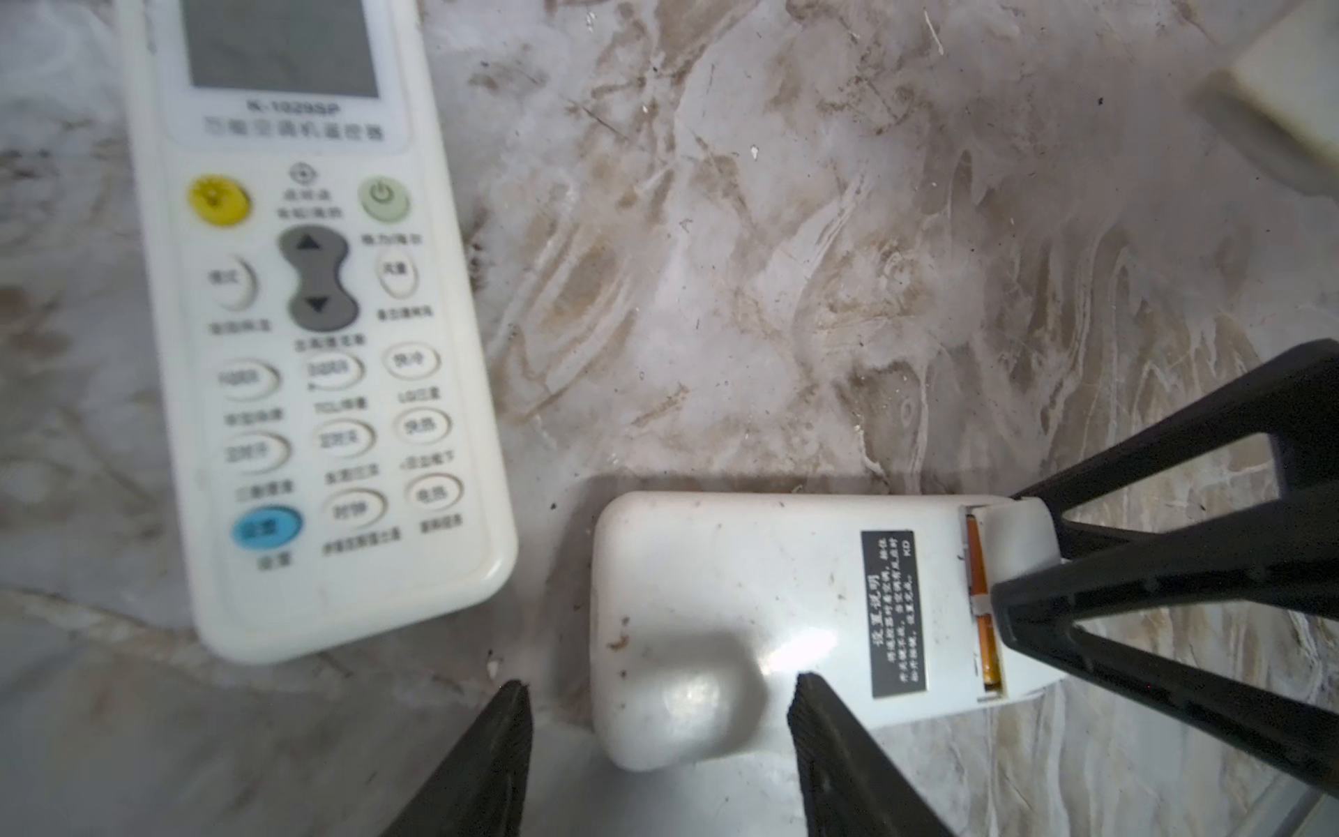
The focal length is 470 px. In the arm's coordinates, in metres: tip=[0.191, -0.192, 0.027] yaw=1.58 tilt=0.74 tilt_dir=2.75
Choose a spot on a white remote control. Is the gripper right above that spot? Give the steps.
White remote control: pixel (351, 527)
Spot straight below the gripper: (650, 707)
Gap right in the image: about -0.056 m
Gap up in the image: about 0.034 m
Image right, in the arm's axes = (cos(yaw), sin(yaw)) = (cos(1.58), sin(1.58)) = (-0.009, 1.000)
Image up, in the arm's axes = (-sin(yaw), cos(yaw)) = (-1.000, -0.009)
Move = gap right * image right + gap up * image up = -0.056 * (-0.009, 1.000) + 0.034 * (-1.000, -0.009) = (-0.033, -0.056) m
Goal = tip + move = (0.191, -0.192) + (-0.033, -0.056) = (0.158, -0.248) m
Distance to move = sqrt((-0.033)^2 + (-0.056)^2) = 0.065 m
Lined up (within 0.02 m)? 0.065 >= 0.02, so no
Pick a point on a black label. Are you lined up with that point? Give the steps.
Black label: pixel (890, 547)
Spot straight below the gripper: (650, 707)
Gap right in the image: about 0.064 m
Gap up in the image: about 0.029 m
Image right, in the arm's axes = (cos(yaw), sin(yaw)) = (cos(1.58), sin(1.58)) = (-0.009, 1.000)
Image up, in the arm's axes = (-sin(yaw), cos(yaw)) = (-1.000, -0.009)
Move = gap right * image right + gap up * image up = 0.064 * (-0.009, 1.000) + 0.029 * (-1.000, -0.009) = (-0.030, 0.064) m
Goal = tip + move = (0.191, -0.192) + (-0.030, 0.064) = (0.161, -0.128) m
Distance to move = sqrt((-0.030)^2 + 0.064^2) = 0.071 m
Lined up (within 0.02 m)? 0.071 >= 0.02, so no
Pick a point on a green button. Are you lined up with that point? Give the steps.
Green button: pixel (383, 196)
Spot straight below the gripper: (650, 707)
Gap right in the image: about -0.056 m
Gap up in the image: about 0.091 m
Image right, in the arm's axes = (cos(yaw), sin(yaw)) = (cos(1.58), sin(1.58)) = (-0.009, 1.000)
Image up, in the arm's axes = (-sin(yaw), cos(yaw)) = (-1.000, -0.009)
Move = gap right * image right + gap up * image up = -0.056 * (-0.009, 1.000) + 0.091 * (-1.000, -0.009) = (-0.090, -0.057) m
Goal = tip + move = (0.191, -0.192) + (-0.090, -0.057) = (0.101, -0.249) m
Distance to move = sqrt((-0.090)^2 + (-0.057)^2) = 0.107 m
Lined up (within 0.02 m)? 0.107 >= 0.02, so no
